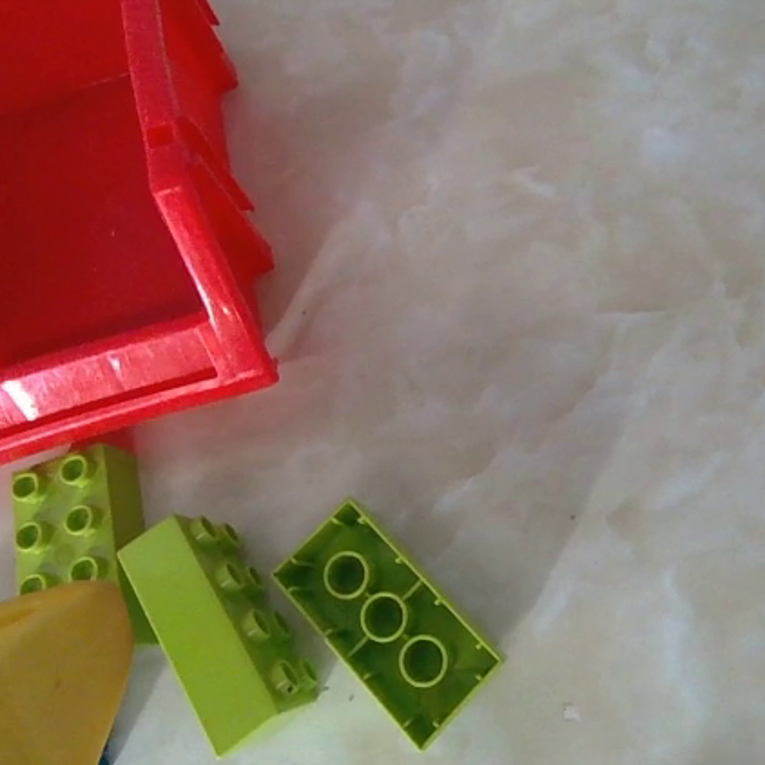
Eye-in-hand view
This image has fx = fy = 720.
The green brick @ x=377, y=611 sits 20 centimetres from the camera.
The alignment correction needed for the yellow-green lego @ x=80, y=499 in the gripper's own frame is 12 centimetres left and 7 centimetres down.
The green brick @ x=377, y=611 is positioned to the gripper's left.
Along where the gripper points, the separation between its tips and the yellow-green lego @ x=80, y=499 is 11 centimetres.
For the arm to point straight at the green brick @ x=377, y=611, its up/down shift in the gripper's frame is 8 centimetres down.
